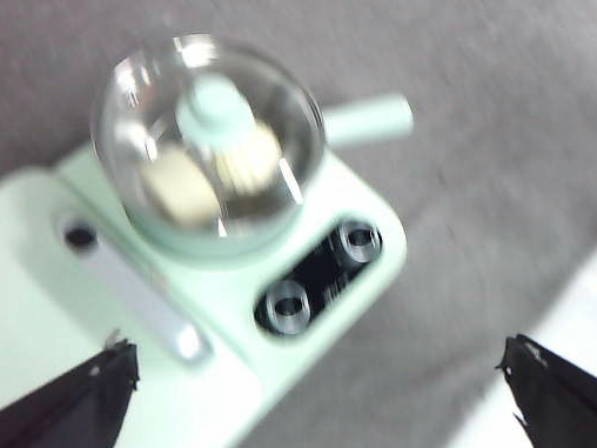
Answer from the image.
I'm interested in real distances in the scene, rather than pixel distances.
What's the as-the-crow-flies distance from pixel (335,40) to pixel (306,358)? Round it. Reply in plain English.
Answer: The distance is about 36 centimetres.
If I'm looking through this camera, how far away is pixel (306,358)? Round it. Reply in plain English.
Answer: 42 centimetres or so.
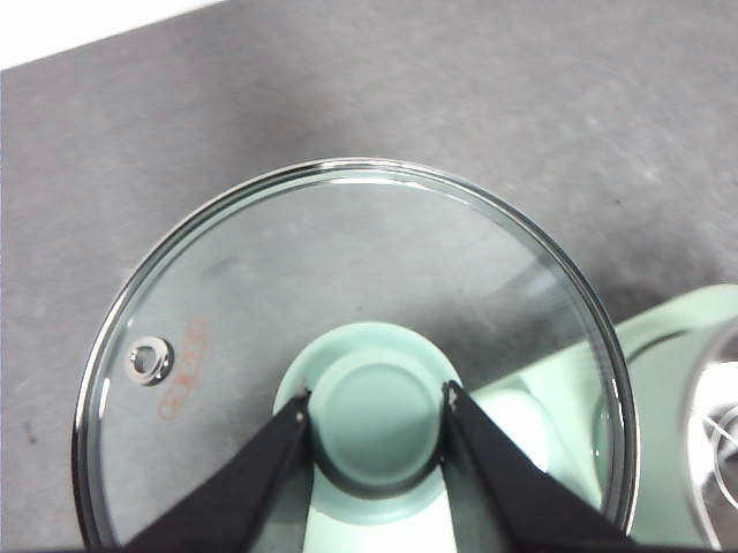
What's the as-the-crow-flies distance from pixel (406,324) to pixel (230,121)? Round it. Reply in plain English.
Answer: The distance is about 21 centimetres.
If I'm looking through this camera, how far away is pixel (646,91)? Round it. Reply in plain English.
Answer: 45 centimetres or so.
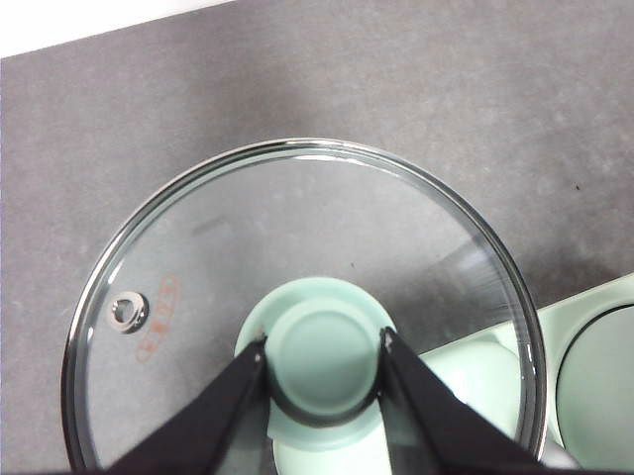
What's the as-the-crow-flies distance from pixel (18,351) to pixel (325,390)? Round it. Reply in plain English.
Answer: The distance is about 34 centimetres.
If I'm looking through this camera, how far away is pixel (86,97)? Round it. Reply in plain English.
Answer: 41 centimetres or so.
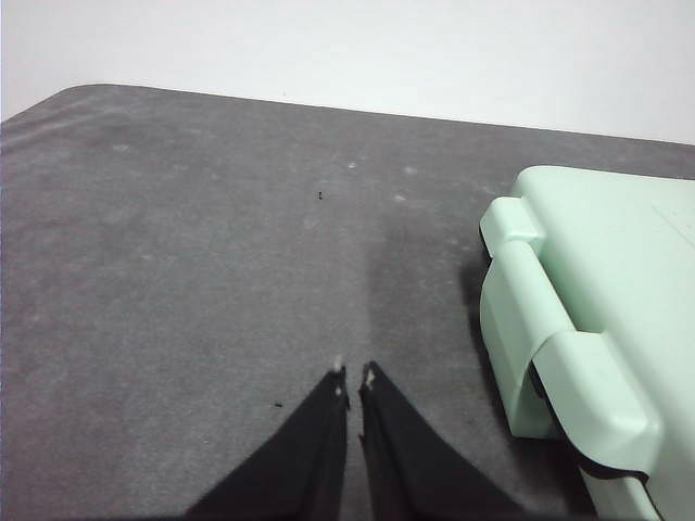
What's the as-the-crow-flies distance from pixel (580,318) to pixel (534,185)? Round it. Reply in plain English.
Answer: The distance is about 12 centimetres.
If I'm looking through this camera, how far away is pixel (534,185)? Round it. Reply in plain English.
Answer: 31 centimetres or so.
